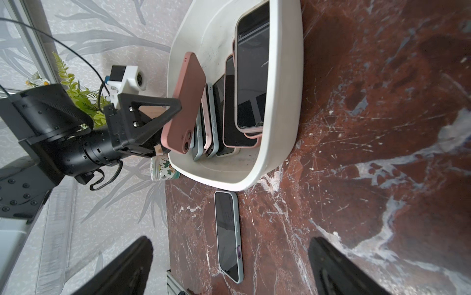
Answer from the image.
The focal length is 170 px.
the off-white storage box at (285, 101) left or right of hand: right
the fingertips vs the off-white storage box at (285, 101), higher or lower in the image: lower
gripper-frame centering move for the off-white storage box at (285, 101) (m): right: 0.051 and up: 0.055
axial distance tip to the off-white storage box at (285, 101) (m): 0.096
